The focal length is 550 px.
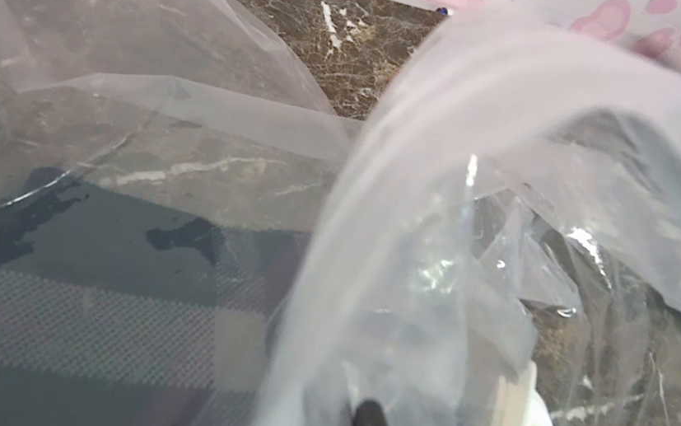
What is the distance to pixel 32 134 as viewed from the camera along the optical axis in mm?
278

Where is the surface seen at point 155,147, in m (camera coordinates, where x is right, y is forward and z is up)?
(-0.100, 0.301, 0.035)

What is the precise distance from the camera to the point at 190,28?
1.104ft

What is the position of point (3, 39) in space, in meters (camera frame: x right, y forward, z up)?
(-0.179, 0.289, 0.088)

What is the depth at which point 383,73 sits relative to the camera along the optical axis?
0.387 metres

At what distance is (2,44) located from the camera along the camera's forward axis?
0.288 m

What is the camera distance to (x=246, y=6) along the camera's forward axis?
1.185ft

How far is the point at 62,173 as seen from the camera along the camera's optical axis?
0.277 m

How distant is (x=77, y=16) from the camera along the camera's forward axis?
0.310m

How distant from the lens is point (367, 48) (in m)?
0.393

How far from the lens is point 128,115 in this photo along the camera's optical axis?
301 mm
